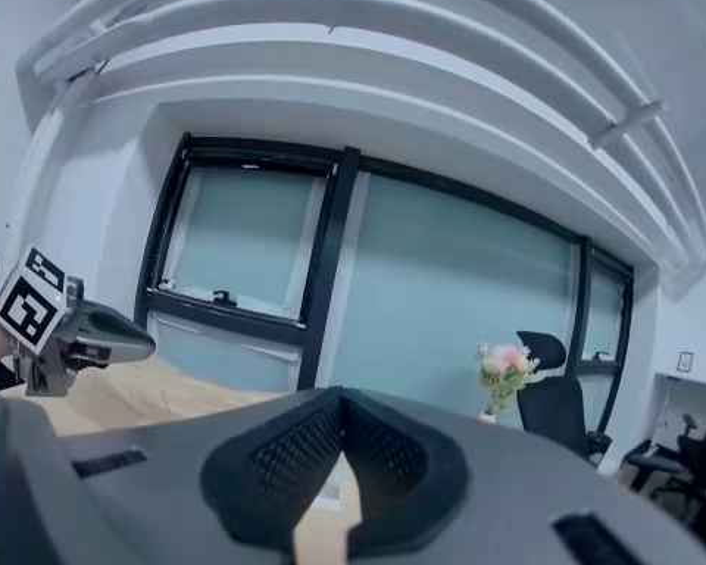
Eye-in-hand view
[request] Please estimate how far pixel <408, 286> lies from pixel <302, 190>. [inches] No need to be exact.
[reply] 27
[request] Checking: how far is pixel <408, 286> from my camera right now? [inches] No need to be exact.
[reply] 41
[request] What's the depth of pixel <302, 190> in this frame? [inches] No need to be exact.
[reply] 41
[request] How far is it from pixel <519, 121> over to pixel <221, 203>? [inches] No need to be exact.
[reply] 58
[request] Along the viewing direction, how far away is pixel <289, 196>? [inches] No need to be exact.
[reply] 40
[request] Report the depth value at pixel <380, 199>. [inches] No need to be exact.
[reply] 42
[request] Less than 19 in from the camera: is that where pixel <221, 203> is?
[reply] no
